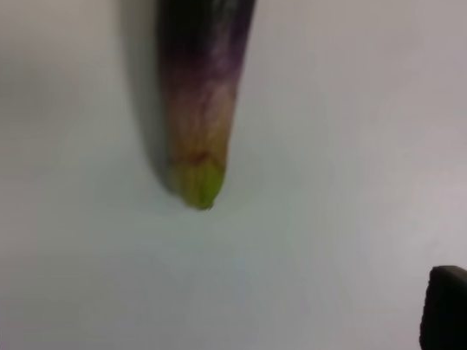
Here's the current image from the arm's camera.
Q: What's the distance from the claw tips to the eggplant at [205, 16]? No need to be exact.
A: approx 0.13 m
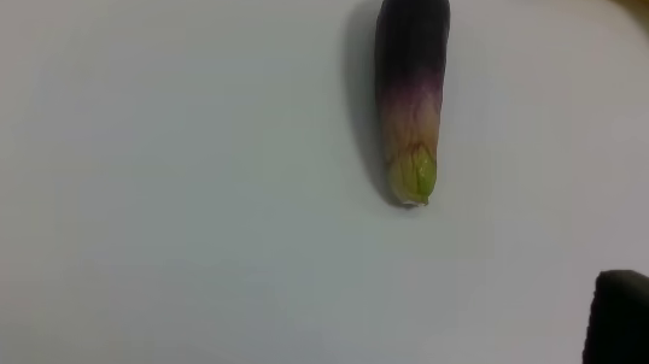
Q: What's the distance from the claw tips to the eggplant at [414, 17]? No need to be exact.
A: approx 0.35 m
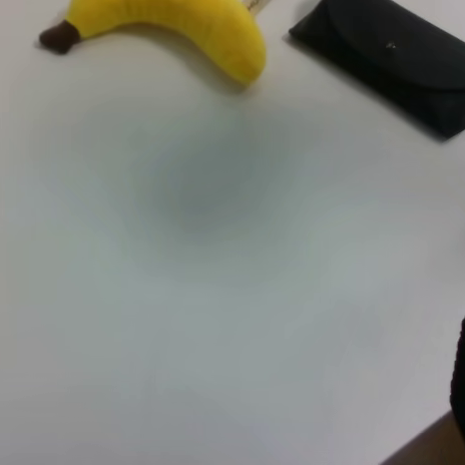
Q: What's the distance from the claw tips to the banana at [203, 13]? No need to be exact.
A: approx 0.41 m
